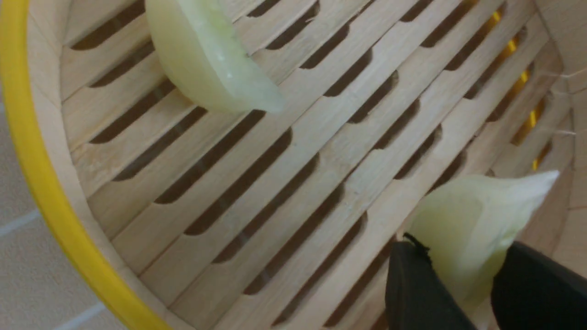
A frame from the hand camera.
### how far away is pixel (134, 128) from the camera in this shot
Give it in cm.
14 cm.

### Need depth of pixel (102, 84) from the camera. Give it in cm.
14 cm.

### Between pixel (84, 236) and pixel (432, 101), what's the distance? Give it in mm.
142 mm.

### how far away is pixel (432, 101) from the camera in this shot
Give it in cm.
18 cm.

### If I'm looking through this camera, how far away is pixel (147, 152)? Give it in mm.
143 mm.

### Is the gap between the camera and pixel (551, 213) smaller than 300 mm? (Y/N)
Y.

